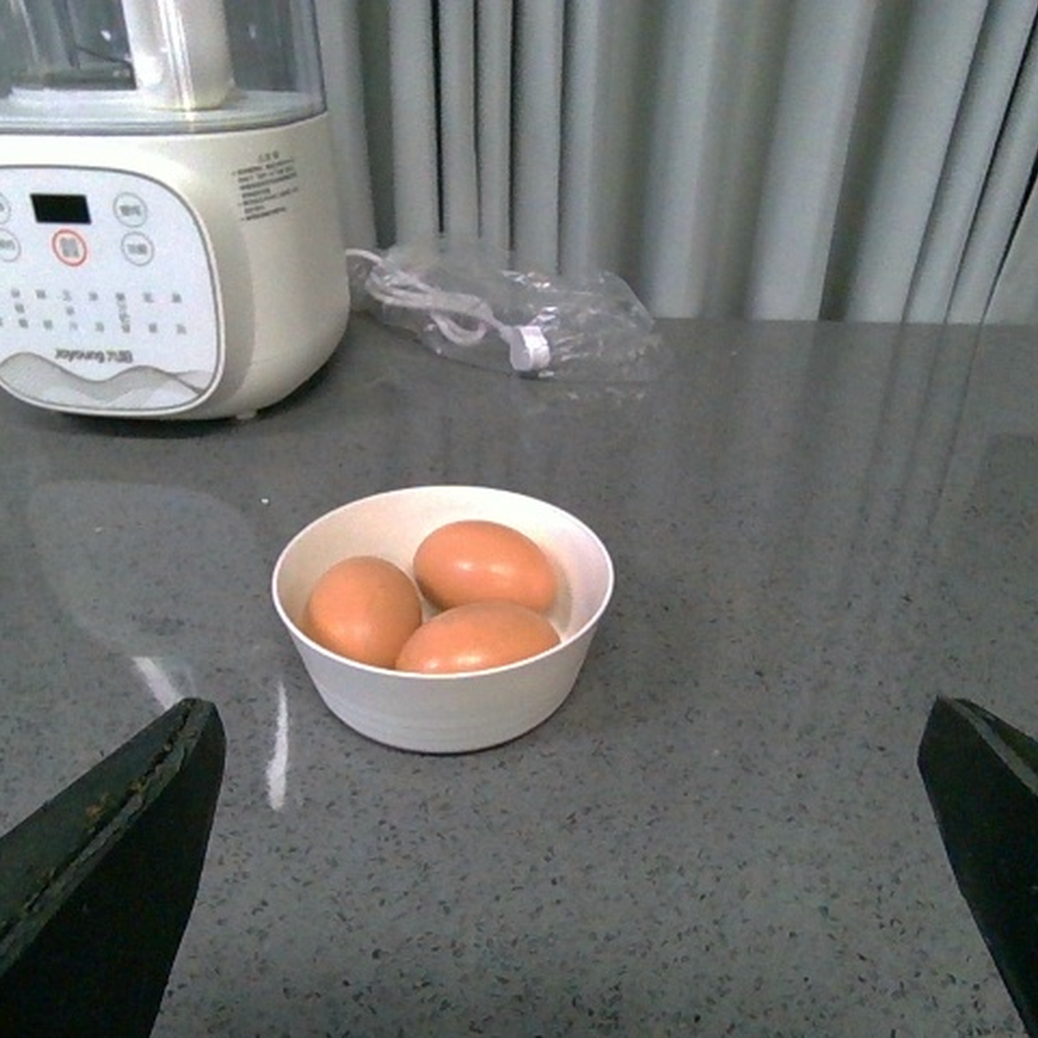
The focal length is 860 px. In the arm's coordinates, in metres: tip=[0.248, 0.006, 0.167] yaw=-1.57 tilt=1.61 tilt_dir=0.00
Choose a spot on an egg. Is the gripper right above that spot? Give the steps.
Egg: pixel (362, 615)
Spot straight below the gripper: below the picture
Offset right in the picture ~ -0.052 m
Offset up in the picture ~ 0.167 m
Picture right, in the arm's axes = (cos(yaw), sin(yaw)) = (cos(-1.57), sin(-1.57)) = (0.001, -1.000)
Picture up, in the arm's axes = (-sin(yaw), cos(yaw)) = (1.000, 0.001)
Move = offset right * picture right + offset up * picture up = -0.052 * (0.001, -1.000) + 0.167 * (1.000, 0.001) = (0.167, 0.052) m
Target = tip + move = (0.248, 0.006) + (0.167, 0.052) = (0.415, 0.058) m
Length of the move = sqrt(0.167**2 + 0.052**2) = 0.175 m
Lined up (within 0.02 m)? 0.175 >= 0.02, so no
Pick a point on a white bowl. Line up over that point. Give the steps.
White bowl: pixel (487, 708)
Spot straight below the gripper: below the picture
Offset right in the picture ~ -0.010 m
Offset up in the picture ~ 0.135 m
Picture right, in the arm's axes = (cos(yaw), sin(yaw)) = (cos(-1.57), sin(-1.57)) = (0.001, -1.000)
Picture up, in the arm's axes = (-sin(yaw), cos(yaw)) = (1.000, 0.001)
Move = offset right * picture right + offset up * picture up = -0.010 * (0.001, -1.000) + 0.135 * (1.000, 0.001) = (0.135, 0.010) m
Target = tip + move = (0.248, 0.006) + (0.135, 0.010) = (0.383, 0.016) m
Length of the move = sqrt(0.135**2 + 0.010**2) = 0.135 m
Lined up before moving (within 0.02 m)? 0.135 >= 0.02, so no
